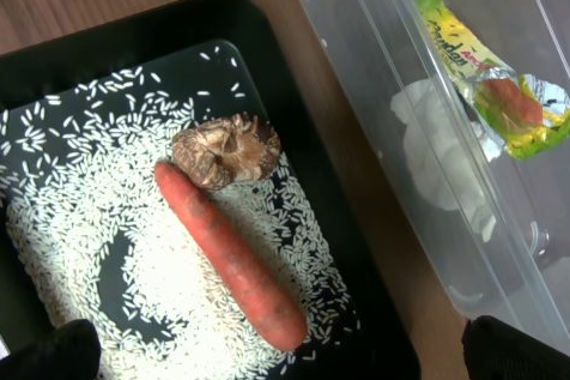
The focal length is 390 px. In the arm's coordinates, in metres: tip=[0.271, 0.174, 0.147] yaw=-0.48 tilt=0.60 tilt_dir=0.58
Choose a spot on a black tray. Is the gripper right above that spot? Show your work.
Black tray: pixel (1, 83)
Going straight down, the gripper lands at: (202, 269)
Offset right in the picture ~ -0.106 m
Offset up in the picture ~ 0.097 m
Picture right, in the arm's axes = (cos(yaw), sin(yaw)) = (cos(-0.48), sin(-0.48)) = (0.887, -0.462)
Picture up, in the arm's axes = (-sin(yaw), cos(yaw)) = (0.462, 0.887)
Move = offset right * picture right + offset up * picture up = -0.106 * (0.887, -0.462) + 0.097 * (0.462, 0.887) = (-0.049, 0.135) m
New position = tip + move = (0.271, 0.174) + (-0.049, 0.135) = (0.222, 0.309) m
Distance to move = sqrt((-0.049)**2 + 0.135**2) = 0.144 m
Lined up (within 0.02 m)? 0.144 >= 0.02, so no
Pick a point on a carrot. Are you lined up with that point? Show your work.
Carrot: pixel (273, 313)
Going straight down, the gripper lands at: (202, 269)
Offset right in the picture ~ 0.037 m
Offset up in the picture ~ -0.023 m
Picture right, in the arm's axes = (cos(yaw), sin(yaw)) = (cos(-0.48), sin(-0.48)) = (0.887, -0.462)
Picture up, in the arm's axes = (-sin(yaw), cos(yaw)) = (0.462, 0.887)
Move = offset right * picture right + offset up * picture up = 0.037 * (0.887, -0.462) + (-0.023) * (0.462, 0.887) = (0.022, -0.037) m
New position = tip + move = (0.271, 0.174) + (0.022, -0.037) = (0.293, 0.137) m
Distance to move = sqrt(0.022**2 + (-0.037)**2) = 0.043 m
Lined up (within 0.02 m)? 0.043 >= 0.02, so no
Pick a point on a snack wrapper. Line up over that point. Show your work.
Snack wrapper: pixel (523, 106)
Going straight down, the gripper lands at: (202, 269)
Offset right in the picture ~ 0.177 m
Offset up in the picture ~ 0.100 m
Picture right, in the arm's axes = (cos(yaw), sin(yaw)) = (cos(-0.48), sin(-0.48)) = (0.887, -0.462)
Picture up, in the arm's axes = (-sin(yaw), cos(yaw)) = (0.462, 0.887)
Move = offset right * picture right + offset up * picture up = 0.177 * (0.887, -0.462) + 0.100 * (0.462, 0.887) = (0.203, 0.007) m
New position = tip + move = (0.271, 0.174) + (0.203, 0.007) = (0.474, 0.181) m
Distance to move = sqrt(0.203**2 + 0.007**2) = 0.203 m
Lined up before moving (within 0.02 m)? 0.203 >= 0.02, so no
